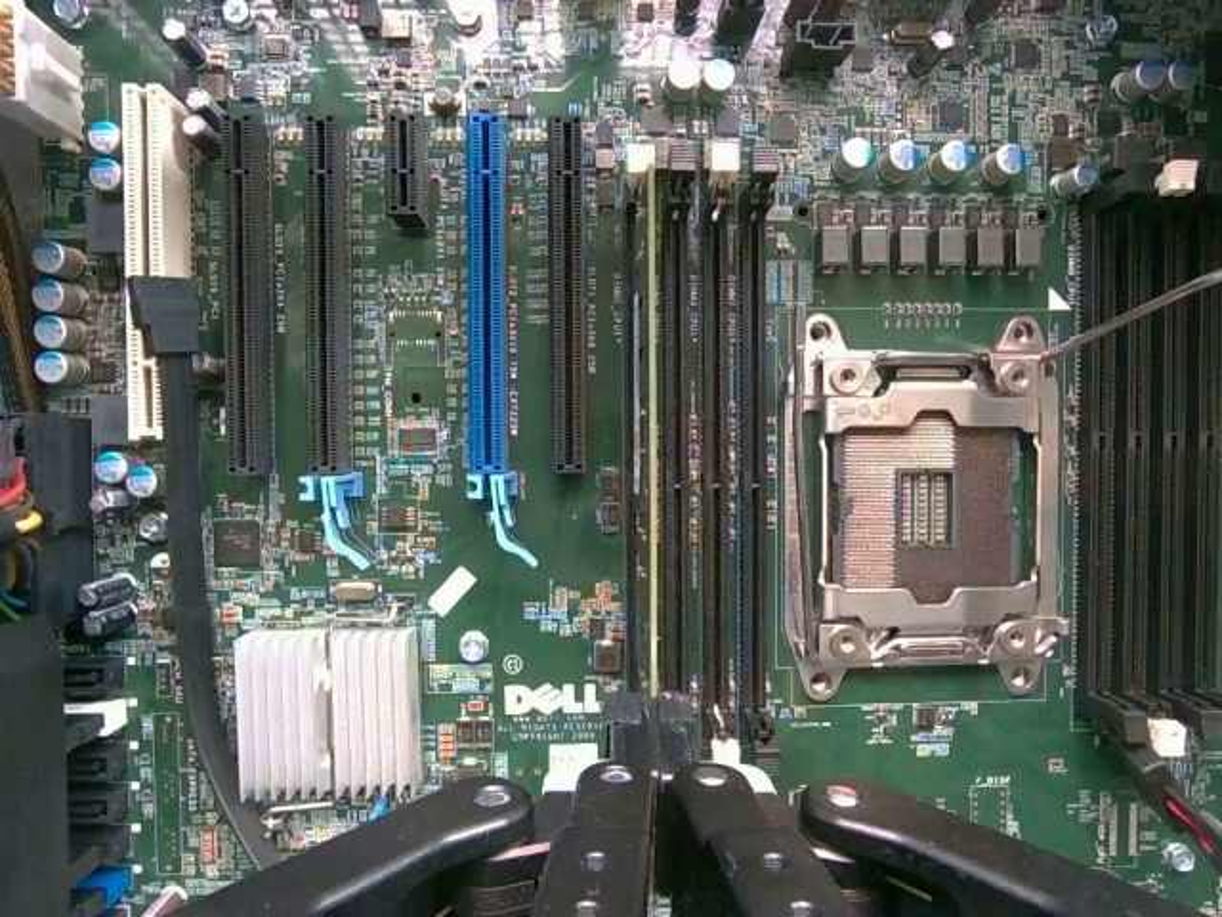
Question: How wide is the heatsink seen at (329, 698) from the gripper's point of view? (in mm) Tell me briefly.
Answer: Edge to edge, the heatsink seen at (329, 698) spans 44 millimetres.

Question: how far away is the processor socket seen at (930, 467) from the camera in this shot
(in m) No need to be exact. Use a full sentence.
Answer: The distance from the camera to the processor socket seen at (930, 467) is 0.20 metres.

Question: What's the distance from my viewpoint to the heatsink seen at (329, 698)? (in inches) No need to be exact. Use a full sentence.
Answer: Relative to the camera, the heatsink seen at (329, 698) sits at a depth of 7 inches.

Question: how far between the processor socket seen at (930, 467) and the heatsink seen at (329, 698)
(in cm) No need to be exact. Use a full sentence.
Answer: The real-world distance between the processor socket seen at (930, 467) and the heatsink seen at (329, 698) is approximately 17 centimetres.

